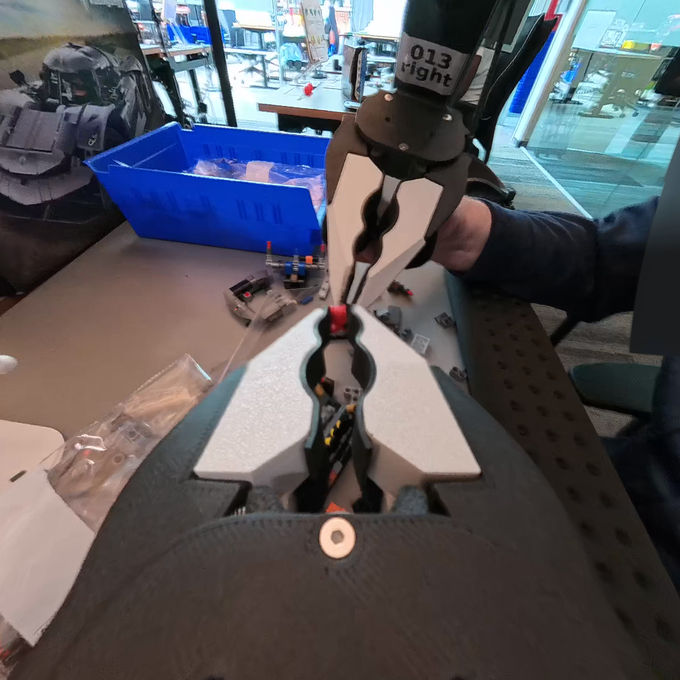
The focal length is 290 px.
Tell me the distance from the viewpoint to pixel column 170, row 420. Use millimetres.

222 mm

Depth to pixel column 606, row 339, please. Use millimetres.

1385 mm

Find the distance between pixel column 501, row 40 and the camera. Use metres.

1.17 m

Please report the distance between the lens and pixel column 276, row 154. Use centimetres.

49 cm

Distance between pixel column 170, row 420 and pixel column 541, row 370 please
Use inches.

13 in

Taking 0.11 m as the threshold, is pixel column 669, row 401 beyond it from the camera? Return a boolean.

true

